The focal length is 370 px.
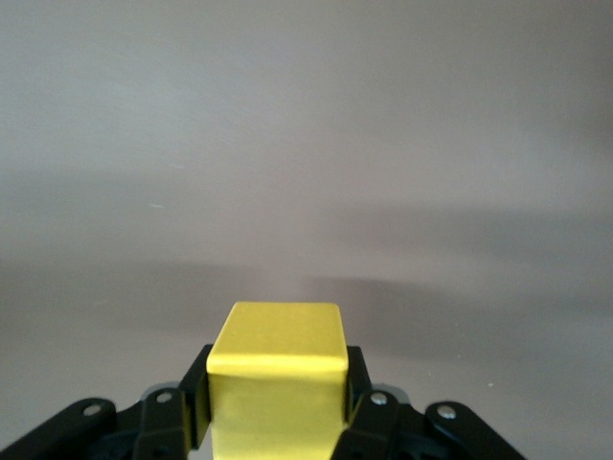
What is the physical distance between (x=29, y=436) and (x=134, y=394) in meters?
0.25

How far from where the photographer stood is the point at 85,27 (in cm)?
25.6

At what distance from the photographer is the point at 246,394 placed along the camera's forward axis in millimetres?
129

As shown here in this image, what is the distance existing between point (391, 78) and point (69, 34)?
0.745 ft

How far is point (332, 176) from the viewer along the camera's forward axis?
10.54 inches

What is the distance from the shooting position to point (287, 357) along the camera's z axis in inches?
5.14

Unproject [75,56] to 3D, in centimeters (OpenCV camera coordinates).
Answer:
(-16.6, -12.5, 26.1)

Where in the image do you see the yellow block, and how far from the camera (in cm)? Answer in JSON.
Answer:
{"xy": [277, 378], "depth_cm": 12.8}

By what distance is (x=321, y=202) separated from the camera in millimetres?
272

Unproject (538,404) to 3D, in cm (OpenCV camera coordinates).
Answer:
(18.6, 14.0, 29.7)

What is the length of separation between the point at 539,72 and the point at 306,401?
9.98 inches

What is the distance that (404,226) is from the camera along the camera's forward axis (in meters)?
0.27

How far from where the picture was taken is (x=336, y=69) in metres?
0.25

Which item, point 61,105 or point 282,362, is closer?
point 282,362

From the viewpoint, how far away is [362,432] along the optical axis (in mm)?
93

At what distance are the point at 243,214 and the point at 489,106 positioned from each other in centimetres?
18.9

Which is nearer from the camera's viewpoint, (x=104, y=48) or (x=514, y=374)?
(x=104, y=48)

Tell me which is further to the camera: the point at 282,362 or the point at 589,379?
the point at 589,379
